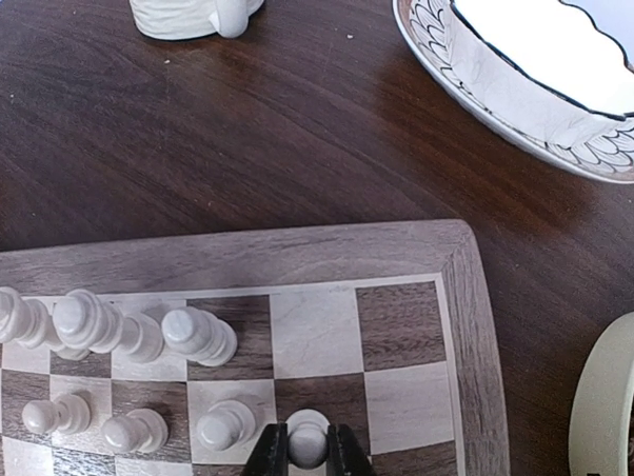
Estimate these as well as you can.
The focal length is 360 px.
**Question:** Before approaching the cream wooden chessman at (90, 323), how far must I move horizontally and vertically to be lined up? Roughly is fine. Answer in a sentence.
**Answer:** Move the gripper 0.05m left and 0.04m up.

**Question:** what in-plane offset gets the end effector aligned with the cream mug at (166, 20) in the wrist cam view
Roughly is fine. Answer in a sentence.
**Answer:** Shift 0.09m left and 0.15m up.

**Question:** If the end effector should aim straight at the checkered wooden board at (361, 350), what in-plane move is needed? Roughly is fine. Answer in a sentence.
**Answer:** Move 0.02m right and 0.01m up to align with the checkered wooden board at (361, 350).

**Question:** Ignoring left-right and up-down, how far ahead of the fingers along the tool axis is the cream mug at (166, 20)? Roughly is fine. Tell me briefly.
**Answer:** Still 0.17m.

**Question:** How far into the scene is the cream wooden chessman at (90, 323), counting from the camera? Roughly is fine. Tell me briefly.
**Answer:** 0.08m or so.

